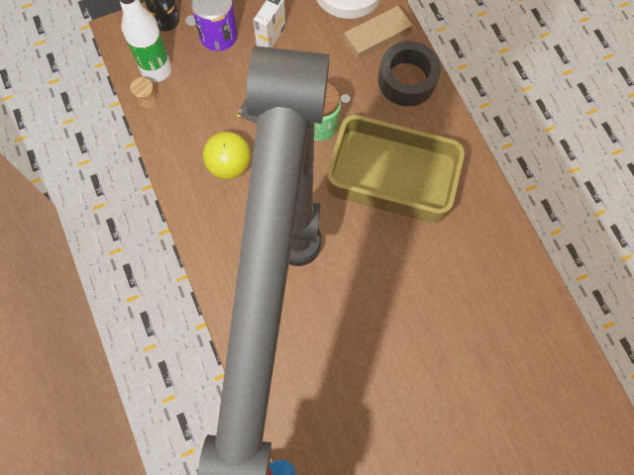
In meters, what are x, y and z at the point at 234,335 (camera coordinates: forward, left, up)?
(0.639, 0.080, -0.095)

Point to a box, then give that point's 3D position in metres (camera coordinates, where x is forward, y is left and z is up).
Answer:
(269, 23), at (1.215, 0.087, 0.395)

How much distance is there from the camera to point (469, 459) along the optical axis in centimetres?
106.8

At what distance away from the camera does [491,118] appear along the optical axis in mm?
2064

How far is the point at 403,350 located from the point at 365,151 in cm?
37.1

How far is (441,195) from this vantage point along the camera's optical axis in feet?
3.938

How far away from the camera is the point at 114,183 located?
77.78 inches

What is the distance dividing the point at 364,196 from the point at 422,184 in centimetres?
12.3

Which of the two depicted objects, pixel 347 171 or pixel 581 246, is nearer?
pixel 347 171

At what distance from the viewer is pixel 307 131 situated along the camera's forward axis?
0.606m

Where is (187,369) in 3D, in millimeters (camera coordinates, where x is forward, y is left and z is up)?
(1817, 356, -364)

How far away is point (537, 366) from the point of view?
1.114m

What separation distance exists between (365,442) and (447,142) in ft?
1.762

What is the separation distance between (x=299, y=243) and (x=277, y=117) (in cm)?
51.5

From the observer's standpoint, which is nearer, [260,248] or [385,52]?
[260,248]

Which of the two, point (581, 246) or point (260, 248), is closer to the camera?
point (260, 248)

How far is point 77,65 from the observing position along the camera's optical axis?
2.092 m

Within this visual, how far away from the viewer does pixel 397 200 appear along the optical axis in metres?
1.143
